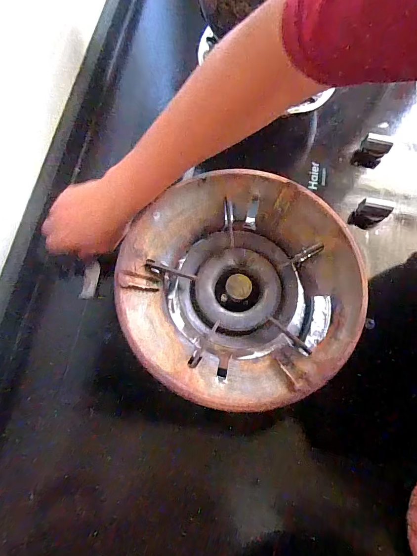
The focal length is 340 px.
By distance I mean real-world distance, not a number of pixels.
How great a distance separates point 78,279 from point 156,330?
169 millimetres

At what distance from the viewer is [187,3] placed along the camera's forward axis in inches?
28.57

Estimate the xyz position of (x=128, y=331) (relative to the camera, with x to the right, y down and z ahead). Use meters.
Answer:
(-0.076, 0.051, 0.320)

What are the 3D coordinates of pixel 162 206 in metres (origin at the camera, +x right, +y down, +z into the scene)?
(-0.051, -0.079, 0.370)

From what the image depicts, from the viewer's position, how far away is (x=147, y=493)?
1.370ft

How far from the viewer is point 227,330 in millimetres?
371

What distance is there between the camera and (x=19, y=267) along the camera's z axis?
0.41 m

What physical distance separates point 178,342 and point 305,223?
7.55 inches

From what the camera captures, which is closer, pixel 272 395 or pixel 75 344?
pixel 272 395

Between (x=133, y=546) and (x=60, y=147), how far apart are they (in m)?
0.48

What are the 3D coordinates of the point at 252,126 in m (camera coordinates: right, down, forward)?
(0.040, -0.136, 0.303)

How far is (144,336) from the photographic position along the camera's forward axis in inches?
12.83

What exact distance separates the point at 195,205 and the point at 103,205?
0.10m

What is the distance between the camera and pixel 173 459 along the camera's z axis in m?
0.46

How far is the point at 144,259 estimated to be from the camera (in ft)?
1.17

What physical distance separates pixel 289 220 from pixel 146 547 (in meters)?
0.39

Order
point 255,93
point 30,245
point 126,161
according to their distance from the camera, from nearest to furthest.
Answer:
point 255,93 → point 126,161 → point 30,245

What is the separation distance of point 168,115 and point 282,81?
0.11 m

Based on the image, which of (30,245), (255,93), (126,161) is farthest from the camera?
(30,245)

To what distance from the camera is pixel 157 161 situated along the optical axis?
1.129 feet

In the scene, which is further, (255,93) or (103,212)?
(103,212)

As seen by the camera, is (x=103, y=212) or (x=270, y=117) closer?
(x=270, y=117)

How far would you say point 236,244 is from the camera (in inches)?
15.87
